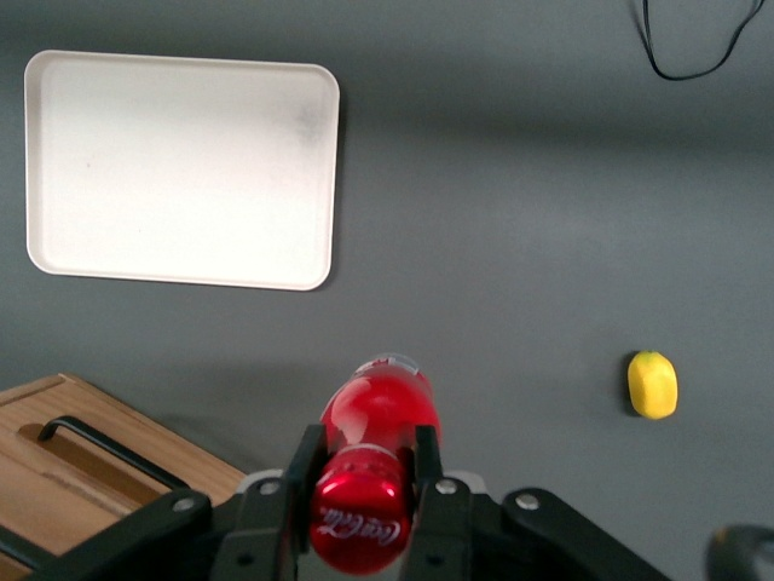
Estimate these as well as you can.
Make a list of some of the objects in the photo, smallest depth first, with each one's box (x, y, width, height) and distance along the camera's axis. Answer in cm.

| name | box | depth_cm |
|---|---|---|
| yellow lemon | [628, 351, 50, 69] | 53.6 |
| white rectangular tray | [25, 51, 314, 239] | 56.9 |

